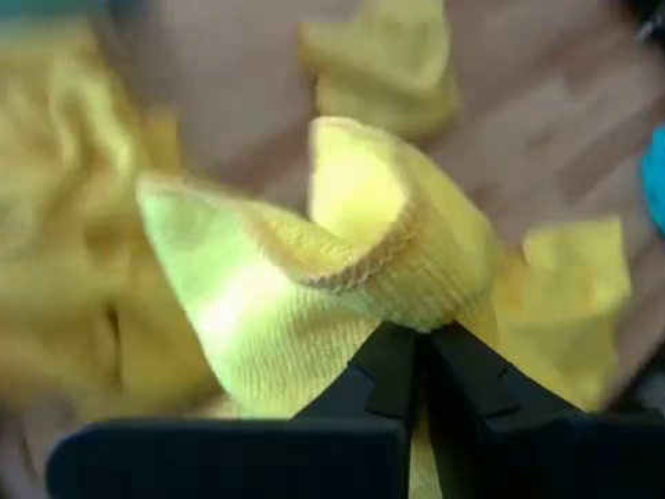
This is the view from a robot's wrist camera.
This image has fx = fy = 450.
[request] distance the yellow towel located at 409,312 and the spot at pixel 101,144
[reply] about 0.254 meters
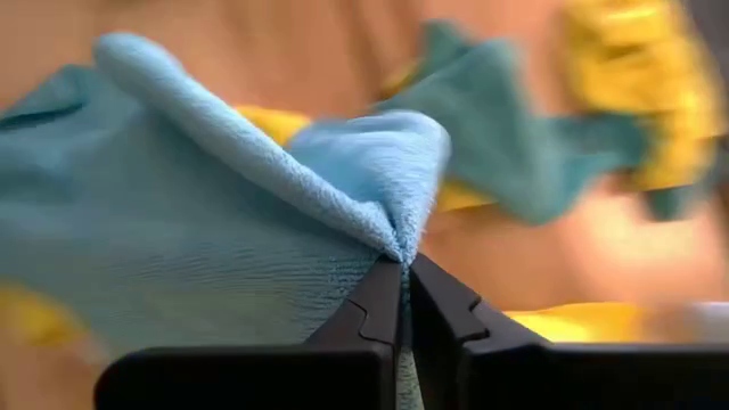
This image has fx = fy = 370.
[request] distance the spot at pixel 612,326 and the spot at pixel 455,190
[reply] about 0.222 meters
